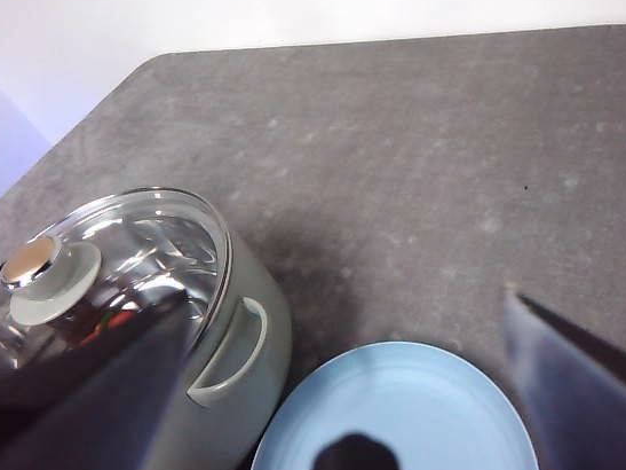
**hmm, the plate at (432,409)... left of my hand or right?**
Measured against the claw, the plate at (432,409) lies right.

**How far should I advance the hand so its fingertips are level with the plate at (432,409) (centimeters)? Round it.**
To be level with the plate at (432,409), the gripper must still advance 19cm.

**Using the camera on my hand, how far up or down is the plate at (432,409) from where I point (centimeters)? Round it.**
In the gripper's frame, the plate at (432,409) sits relative to its pointing line, up or down, at 21cm down.

